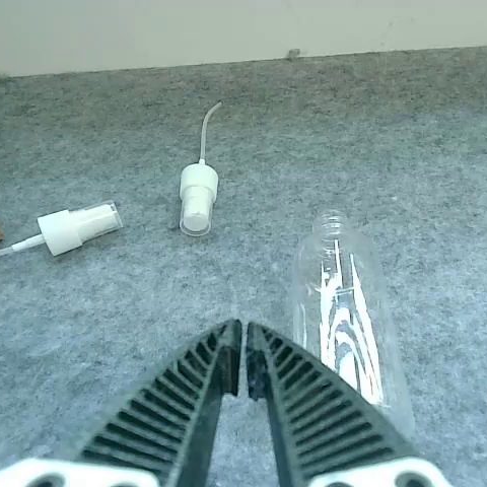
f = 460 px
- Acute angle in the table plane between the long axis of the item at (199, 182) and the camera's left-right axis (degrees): 81°
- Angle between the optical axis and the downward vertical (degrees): 44°
